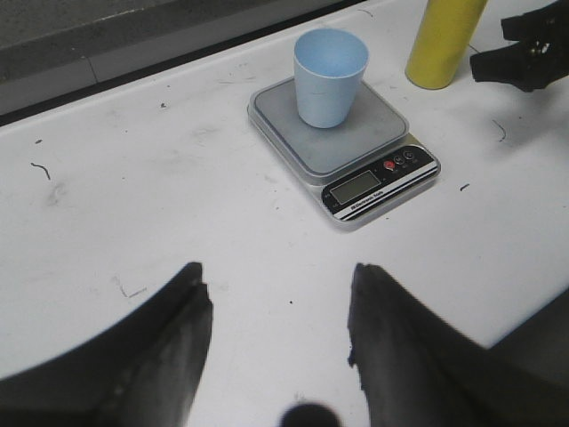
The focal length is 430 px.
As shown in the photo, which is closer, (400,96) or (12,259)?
(12,259)

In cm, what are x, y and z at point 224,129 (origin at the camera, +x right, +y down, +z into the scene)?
(-7.4, -7.8, 53.0)

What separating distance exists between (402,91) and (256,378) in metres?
0.40

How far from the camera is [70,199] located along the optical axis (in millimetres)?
464

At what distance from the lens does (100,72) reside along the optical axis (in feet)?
1.79

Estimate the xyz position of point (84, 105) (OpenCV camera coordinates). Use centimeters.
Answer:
(-24.9, -10.9, 54.3)

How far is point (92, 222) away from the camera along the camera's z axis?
44.9 cm

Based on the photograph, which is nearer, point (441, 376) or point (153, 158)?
point (441, 376)

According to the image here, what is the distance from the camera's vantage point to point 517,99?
0.58 meters

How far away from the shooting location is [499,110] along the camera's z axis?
1.849 feet

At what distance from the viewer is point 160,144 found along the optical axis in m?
0.51

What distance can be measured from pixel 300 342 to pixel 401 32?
0.49 metres

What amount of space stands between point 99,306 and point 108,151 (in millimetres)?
187

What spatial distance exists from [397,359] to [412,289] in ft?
1.14

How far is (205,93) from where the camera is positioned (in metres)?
0.56

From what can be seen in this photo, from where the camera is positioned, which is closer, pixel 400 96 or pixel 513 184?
pixel 513 184

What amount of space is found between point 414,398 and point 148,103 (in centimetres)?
53.0

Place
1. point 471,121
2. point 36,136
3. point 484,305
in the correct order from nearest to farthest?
point 484,305
point 36,136
point 471,121

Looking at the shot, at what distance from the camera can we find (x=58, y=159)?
19.46 inches

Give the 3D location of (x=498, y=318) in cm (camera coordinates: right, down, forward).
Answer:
(19.5, 11.4, 40.4)

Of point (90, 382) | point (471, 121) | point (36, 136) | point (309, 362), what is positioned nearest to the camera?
point (90, 382)

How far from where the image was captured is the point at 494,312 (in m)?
0.41

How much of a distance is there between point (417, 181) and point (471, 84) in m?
0.21
